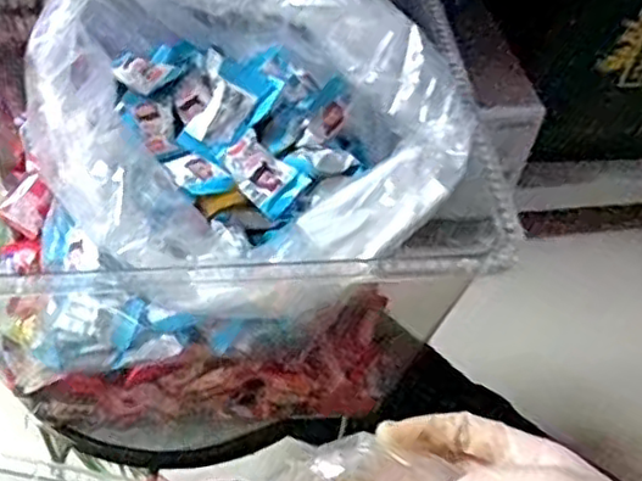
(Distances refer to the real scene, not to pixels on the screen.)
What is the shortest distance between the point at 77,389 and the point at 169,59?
0.208 meters

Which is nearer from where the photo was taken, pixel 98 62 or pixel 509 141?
pixel 98 62

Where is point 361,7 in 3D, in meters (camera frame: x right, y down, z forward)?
(0.019, -0.120, 0.404)

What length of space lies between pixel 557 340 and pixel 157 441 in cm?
82.7

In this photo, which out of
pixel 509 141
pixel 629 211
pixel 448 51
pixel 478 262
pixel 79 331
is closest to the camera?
pixel 478 262

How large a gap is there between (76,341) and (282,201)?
0.137m

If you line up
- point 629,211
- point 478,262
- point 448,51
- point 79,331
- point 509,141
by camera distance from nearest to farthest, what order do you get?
point 478,262
point 79,331
point 448,51
point 509,141
point 629,211

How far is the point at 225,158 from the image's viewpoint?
16.23 inches

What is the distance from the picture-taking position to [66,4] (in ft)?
1.249

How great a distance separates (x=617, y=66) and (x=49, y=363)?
83.3 cm

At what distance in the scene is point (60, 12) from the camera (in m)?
0.379

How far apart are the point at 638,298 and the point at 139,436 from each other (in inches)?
35.02

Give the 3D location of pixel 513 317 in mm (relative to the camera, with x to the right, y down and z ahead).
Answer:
(276, 113, 1181)

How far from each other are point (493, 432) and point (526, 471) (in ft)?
0.119

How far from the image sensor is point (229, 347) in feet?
1.382

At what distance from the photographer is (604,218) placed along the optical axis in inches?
44.39

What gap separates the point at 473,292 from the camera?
118.1 centimetres

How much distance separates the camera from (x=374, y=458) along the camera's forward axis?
1.264 feet

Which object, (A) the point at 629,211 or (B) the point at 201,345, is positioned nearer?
(B) the point at 201,345

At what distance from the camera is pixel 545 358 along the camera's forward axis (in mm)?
1187

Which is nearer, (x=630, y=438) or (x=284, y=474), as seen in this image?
(x=284, y=474)

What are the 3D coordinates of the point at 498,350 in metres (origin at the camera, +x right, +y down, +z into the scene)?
(0.259, 0.164, 1.197)

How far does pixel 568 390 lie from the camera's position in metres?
1.198
